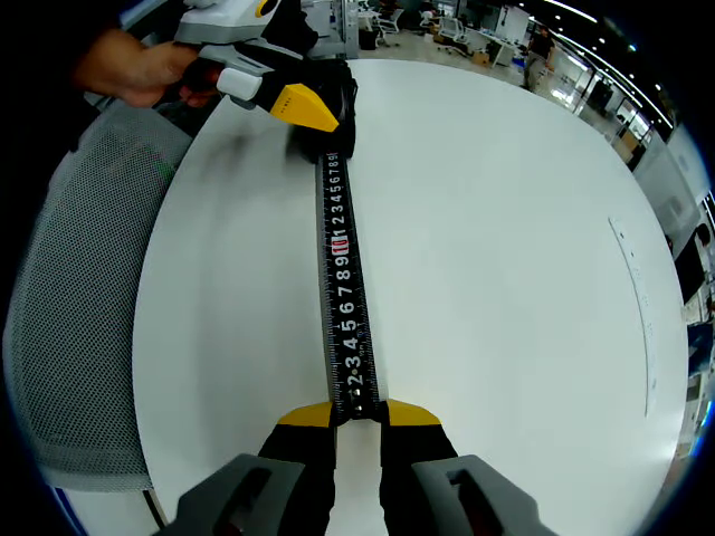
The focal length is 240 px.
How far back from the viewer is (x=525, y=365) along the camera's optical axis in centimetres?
13.4

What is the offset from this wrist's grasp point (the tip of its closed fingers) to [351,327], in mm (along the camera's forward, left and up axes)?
(-7, 9, 39)

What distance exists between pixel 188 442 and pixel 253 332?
11.6cm

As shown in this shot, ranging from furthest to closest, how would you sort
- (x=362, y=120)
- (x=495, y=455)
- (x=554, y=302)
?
(x=362, y=120) → (x=554, y=302) → (x=495, y=455)

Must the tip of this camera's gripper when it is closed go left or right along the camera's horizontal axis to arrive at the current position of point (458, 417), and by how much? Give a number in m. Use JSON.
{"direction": "right", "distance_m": 0.059}

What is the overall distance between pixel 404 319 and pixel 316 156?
6.16 inches

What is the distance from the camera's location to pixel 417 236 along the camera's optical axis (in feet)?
0.548

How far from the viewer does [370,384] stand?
10.7 cm

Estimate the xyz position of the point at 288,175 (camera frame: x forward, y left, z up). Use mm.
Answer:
(189, 65, 96)

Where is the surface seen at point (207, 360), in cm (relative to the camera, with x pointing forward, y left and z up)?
(14.0, 11.3, -5.7)

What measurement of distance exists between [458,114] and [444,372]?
288 mm

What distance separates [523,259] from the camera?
6.27 inches

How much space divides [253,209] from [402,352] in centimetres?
16.3

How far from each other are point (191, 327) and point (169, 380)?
0.173 feet

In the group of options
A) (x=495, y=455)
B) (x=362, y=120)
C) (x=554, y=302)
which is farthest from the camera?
(x=362, y=120)

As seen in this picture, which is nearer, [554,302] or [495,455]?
[495,455]

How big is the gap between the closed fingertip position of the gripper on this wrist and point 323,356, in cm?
3.5

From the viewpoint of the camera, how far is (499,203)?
0.176m

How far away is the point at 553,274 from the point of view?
0.508 feet

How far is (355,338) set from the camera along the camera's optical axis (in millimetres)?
116

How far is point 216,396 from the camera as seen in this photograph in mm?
131

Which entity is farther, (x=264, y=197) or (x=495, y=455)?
(x=264, y=197)

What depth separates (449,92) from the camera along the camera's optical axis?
243 millimetres

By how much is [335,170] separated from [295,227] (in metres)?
0.053

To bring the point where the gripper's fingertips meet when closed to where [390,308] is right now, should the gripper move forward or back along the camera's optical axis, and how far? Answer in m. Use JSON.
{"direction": "forward", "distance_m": 0.025}

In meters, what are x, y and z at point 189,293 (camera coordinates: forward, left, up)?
(0.156, 0.141, -0.009)
